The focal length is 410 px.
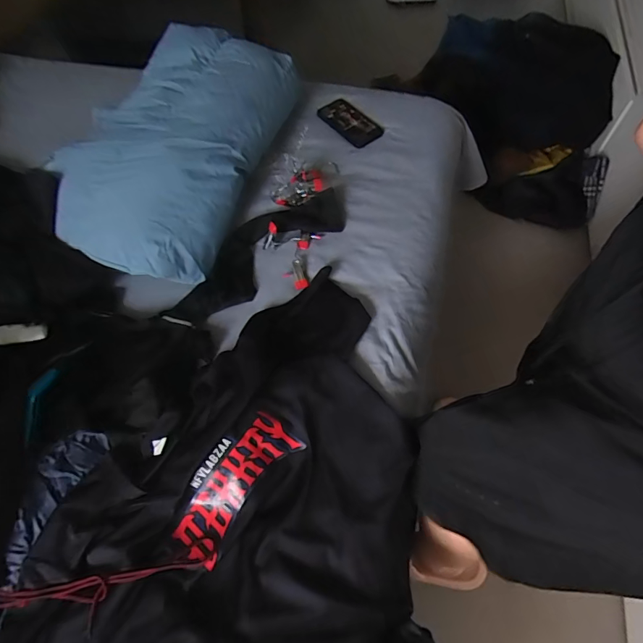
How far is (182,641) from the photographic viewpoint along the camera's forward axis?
489 millimetres

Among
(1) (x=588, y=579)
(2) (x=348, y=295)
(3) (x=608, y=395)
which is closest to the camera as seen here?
(3) (x=608, y=395)

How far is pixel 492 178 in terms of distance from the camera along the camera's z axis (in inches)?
53.80

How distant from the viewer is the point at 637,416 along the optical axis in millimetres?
341

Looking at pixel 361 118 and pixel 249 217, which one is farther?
pixel 361 118

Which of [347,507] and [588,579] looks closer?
[588,579]

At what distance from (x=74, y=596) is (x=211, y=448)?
237 millimetres

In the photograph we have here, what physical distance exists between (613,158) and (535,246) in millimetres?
368

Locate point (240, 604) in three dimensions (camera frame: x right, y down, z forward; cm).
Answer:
(-10.1, 35.5, 51.3)

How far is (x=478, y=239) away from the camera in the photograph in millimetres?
1315

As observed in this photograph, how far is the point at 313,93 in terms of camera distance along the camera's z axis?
3.215 ft

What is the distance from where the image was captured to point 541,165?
137.5 centimetres

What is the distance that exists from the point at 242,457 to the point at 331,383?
0.558 feet

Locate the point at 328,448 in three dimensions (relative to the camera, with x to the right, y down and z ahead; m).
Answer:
(0.010, 0.184, 0.595)

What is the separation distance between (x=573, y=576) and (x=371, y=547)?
0.755ft

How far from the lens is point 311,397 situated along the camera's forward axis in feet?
2.046

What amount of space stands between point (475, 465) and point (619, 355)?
0.217 metres

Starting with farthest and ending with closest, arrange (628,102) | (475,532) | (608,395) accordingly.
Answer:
1. (628,102)
2. (475,532)
3. (608,395)

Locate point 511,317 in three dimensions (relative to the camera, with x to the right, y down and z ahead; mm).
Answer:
(590, -12, 1272)

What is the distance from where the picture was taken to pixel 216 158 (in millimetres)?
756

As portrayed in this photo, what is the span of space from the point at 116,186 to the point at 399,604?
763mm

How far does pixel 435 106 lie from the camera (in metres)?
1.021

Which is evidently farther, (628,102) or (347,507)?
(628,102)
